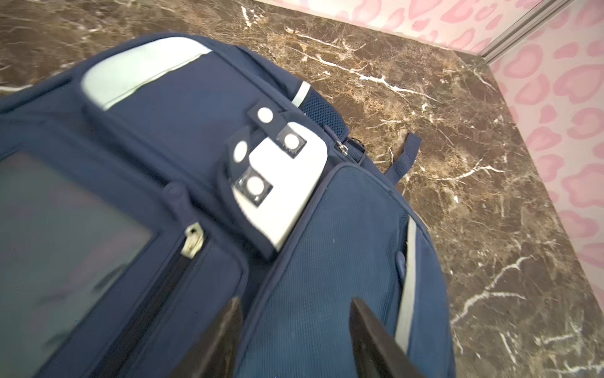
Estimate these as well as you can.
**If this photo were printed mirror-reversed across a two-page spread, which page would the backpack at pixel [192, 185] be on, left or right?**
Right.

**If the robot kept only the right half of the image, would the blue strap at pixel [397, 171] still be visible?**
Yes.

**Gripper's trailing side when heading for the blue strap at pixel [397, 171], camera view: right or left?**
Left.

